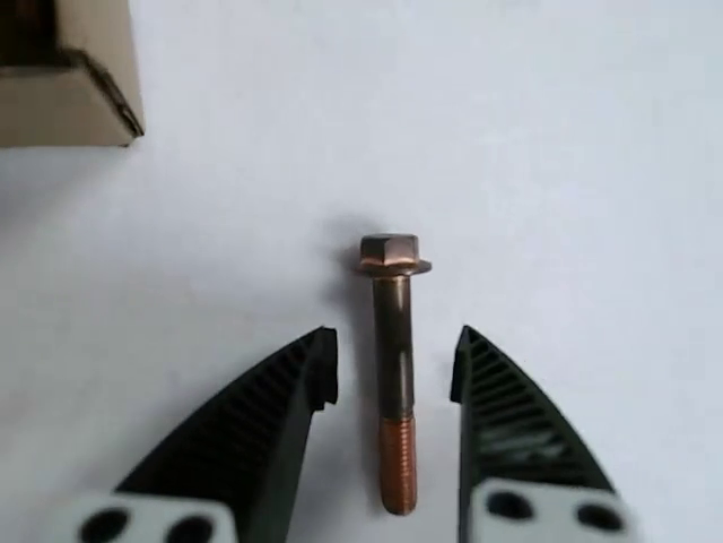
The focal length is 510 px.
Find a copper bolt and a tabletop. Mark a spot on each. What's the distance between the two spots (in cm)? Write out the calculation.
Copper bolt: at (392, 373), depth ≈ 11.5 cm
Tabletop: at (565, 136), depth ≈ 12.9 cm
Offset in the image plane ≈ 7.2 cm
Depth offset = 12.9 − 11.5 = 1.4 cm
Straight-line distance = √(offset in the image plane² + depth offset²) = √(7.2² + 1.4²) = 7.3 cm
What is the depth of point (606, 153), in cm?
13.2
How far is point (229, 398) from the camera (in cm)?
10.3
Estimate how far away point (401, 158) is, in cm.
11.8
